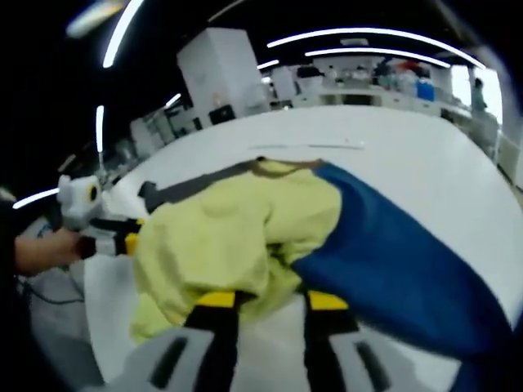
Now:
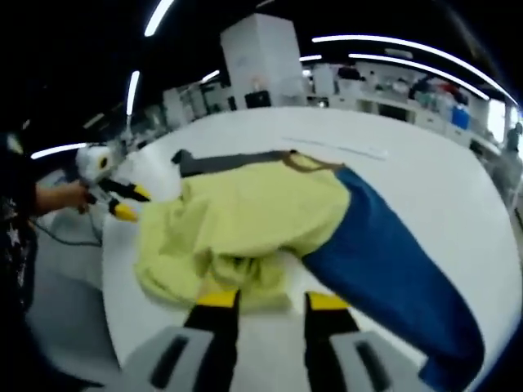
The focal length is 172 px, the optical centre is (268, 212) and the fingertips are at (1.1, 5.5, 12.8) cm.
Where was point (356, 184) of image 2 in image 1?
[340, 177]
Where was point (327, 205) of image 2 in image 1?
[315, 205]
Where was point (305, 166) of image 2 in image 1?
[277, 171]
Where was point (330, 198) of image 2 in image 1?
[316, 197]
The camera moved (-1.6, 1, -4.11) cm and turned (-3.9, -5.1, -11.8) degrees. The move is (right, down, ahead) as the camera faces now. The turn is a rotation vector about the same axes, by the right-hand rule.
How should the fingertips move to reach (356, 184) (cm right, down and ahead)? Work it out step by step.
In image 1: (340, 177)
Lens distortion: too large to triangulate
Estimated depth: about 24.5 cm
Right of the camera: about 14.1 cm
Down from the camera: about -4.4 cm
Offset = (right, down, depth) - fingertips = (14.1, -4.4, 24.5) - (1.1, 5.5, 12.8) = (13.0, -9.9, 11.7) cm
Would closing now pinch that exact spot? no
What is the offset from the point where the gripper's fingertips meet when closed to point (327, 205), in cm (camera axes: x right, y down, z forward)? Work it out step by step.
In image 1: (315, 205)
Lens distortion: small
Without the rotation = (315, 205) rotated by (3.9, 5.1, 11.8) degrees = (334, 205)
Disparity in x = 334 - 327 = 7 px, too small to triangulate
Estimated depth: about 21.3 cm
Right of the camera: about 7.6 cm
Down from the camera: about -0.9 cm
Offset = (right, down, depth) - fingertips = (7.6, -0.9, 21.3) - (1.1, 5.5, 12.8) = (6.5, -6.4, 8.5) cm
Would closing now pinch that exact spot? no
